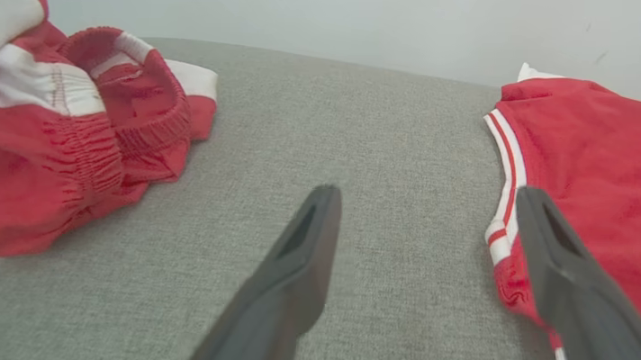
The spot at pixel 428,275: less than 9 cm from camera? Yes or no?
No.
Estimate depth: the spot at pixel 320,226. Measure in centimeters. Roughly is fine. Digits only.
9
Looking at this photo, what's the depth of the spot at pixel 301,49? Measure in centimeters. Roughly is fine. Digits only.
61
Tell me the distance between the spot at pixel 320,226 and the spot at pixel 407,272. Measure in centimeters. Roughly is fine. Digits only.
12
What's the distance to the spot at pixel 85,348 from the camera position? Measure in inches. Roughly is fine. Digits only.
7
